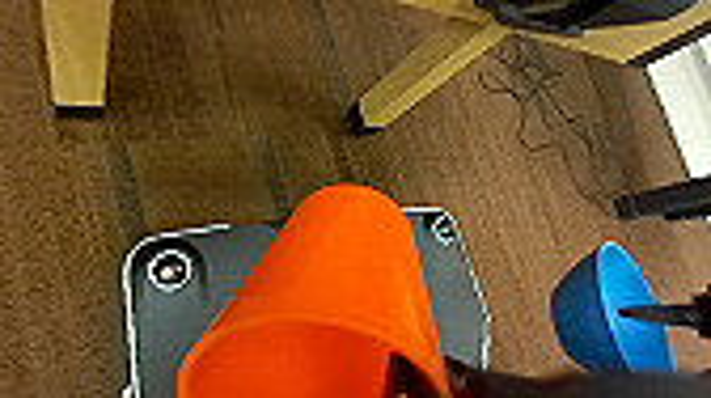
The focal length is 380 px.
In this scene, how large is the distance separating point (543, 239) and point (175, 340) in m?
1.435

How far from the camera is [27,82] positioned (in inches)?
29.17

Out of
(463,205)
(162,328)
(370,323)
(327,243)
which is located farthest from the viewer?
(463,205)

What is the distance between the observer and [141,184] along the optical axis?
80.5 centimetres

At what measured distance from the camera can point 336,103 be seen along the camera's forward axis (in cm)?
115.4

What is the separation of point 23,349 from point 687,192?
233.4 cm

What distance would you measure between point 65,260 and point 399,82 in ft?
2.639

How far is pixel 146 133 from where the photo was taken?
839 mm

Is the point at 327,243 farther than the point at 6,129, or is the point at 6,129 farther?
the point at 6,129

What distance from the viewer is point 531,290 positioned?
1.421 metres

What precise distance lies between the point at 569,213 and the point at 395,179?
3.198 ft

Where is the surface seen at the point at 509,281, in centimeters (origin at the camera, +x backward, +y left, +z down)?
(-137.4, -55.3, 29.6)

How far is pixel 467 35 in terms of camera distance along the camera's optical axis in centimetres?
78.6

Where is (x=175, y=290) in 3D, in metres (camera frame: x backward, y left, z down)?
(-0.562, 0.263, 0.133)

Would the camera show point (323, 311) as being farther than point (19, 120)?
No

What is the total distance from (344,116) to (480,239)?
2.099 feet

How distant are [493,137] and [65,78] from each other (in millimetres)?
1375

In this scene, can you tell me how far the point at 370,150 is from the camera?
1.179 m

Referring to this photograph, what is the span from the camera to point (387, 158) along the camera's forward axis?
1209mm

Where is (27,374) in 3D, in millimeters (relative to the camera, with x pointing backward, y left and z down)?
(-637, 545, 293)

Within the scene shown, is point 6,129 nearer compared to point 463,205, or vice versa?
point 6,129

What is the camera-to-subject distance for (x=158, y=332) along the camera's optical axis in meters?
0.542

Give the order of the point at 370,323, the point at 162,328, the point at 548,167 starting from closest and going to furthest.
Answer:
the point at 370,323 → the point at 162,328 → the point at 548,167
